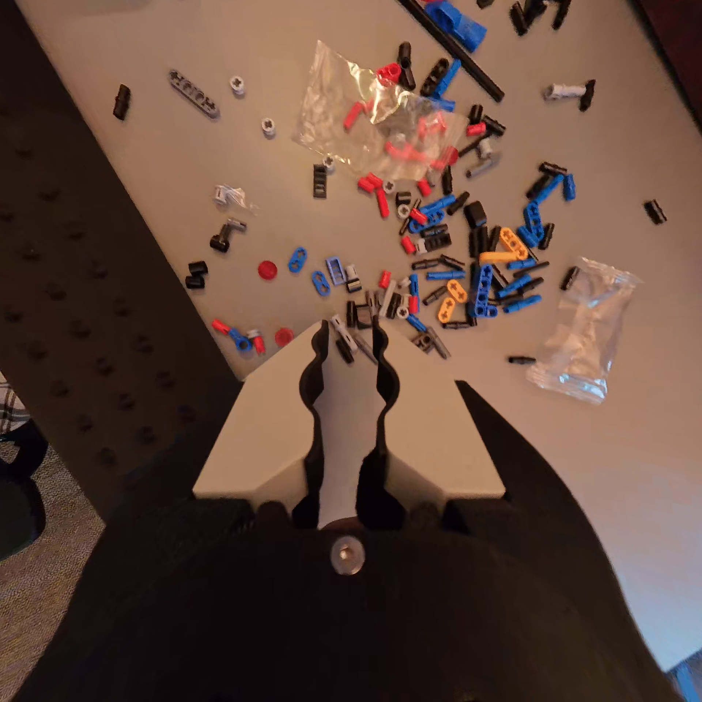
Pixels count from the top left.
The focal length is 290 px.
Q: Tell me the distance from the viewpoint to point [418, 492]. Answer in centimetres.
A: 6.8 cm or so.
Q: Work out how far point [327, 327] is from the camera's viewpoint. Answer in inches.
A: Point [327, 327] sits about 5.1 in away.
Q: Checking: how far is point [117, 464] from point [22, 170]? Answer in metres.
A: Approximately 0.154 m.
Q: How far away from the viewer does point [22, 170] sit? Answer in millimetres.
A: 144 mm from the camera.
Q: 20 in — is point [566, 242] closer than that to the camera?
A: Yes
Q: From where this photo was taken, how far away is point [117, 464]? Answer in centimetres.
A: The depth is 15.8 cm.
